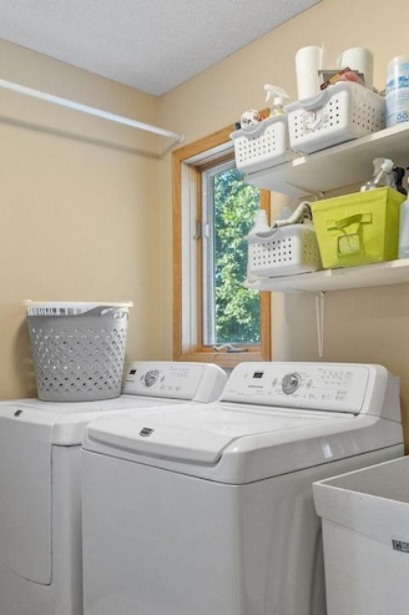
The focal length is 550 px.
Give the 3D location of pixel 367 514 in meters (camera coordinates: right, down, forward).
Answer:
(0.35, 0.44, 1.12)

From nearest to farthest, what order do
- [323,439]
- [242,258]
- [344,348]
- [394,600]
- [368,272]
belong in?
[394,600]
[323,439]
[368,272]
[344,348]
[242,258]

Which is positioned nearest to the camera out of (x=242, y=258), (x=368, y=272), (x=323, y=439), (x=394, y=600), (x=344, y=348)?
(x=394, y=600)

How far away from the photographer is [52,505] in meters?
1.67

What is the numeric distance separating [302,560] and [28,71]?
2293mm

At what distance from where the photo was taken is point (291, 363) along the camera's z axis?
6.09ft

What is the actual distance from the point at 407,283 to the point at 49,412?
127 centimetres

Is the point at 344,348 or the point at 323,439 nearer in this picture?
the point at 323,439

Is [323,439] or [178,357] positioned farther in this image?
[178,357]

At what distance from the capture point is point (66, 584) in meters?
1.62

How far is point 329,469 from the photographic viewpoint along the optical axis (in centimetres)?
135

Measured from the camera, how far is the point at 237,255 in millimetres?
2647

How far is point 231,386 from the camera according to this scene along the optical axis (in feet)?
6.53

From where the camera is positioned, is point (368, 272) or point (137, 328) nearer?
point (368, 272)

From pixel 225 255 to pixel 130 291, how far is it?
0.50m

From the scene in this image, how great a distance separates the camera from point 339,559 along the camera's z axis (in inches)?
46.7

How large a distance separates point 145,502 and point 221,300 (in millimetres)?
1515

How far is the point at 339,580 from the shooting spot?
118 centimetres

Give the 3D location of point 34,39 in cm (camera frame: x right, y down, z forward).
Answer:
(-70, -111, 249)

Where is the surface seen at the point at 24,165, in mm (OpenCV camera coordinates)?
(-757, -595, 2502)

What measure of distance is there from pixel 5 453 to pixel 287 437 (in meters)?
1.14

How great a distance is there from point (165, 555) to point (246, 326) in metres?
1.41

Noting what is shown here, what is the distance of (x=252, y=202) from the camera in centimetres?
258
